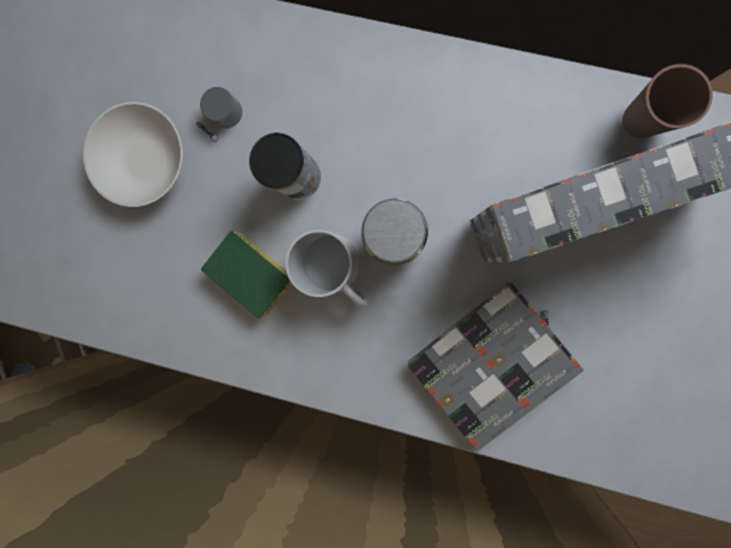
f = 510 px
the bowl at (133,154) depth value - 28.9 inches
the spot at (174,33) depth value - 28.6 inches
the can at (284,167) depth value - 23.4 inches
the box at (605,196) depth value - 19.4 inches
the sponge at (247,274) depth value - 27.1 inches
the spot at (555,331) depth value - 27.1 inches
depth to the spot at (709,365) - 26.4 inches
